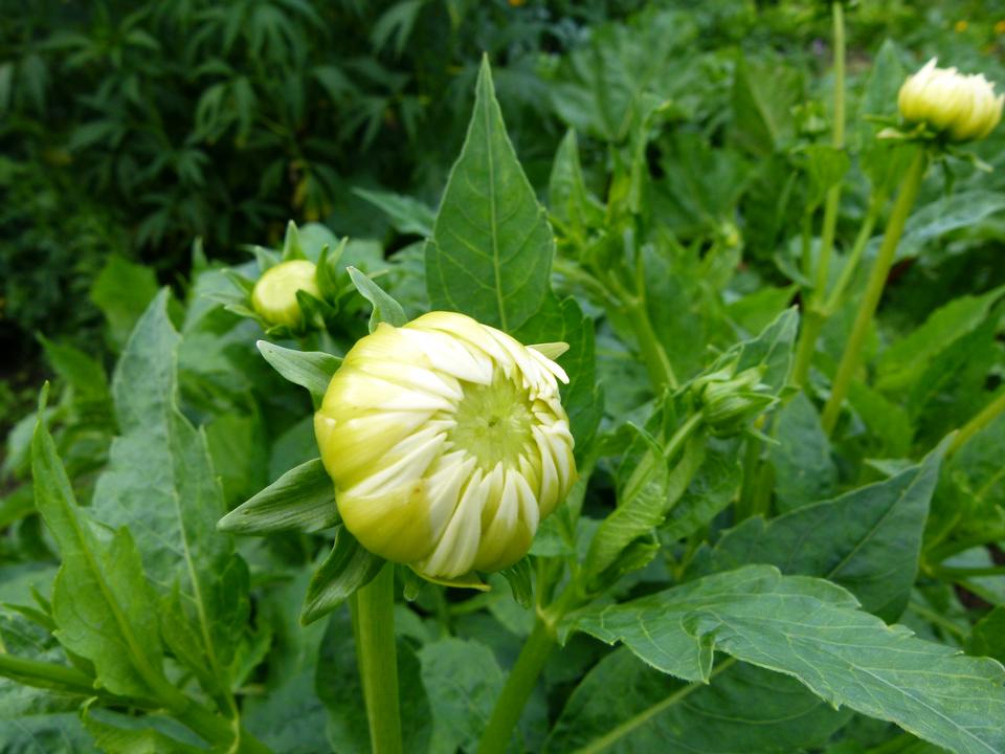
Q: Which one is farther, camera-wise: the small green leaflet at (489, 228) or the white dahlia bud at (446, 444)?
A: the small green leaflet
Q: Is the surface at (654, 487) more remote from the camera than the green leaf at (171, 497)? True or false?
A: false
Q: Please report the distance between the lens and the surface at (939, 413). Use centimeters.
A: ~36.5 cm
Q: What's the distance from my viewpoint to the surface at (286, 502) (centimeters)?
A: ~21.1 cm
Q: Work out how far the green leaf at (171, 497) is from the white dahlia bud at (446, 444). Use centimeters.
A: ~10.5 cm
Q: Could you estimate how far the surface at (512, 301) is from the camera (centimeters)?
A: ~26.4 cm
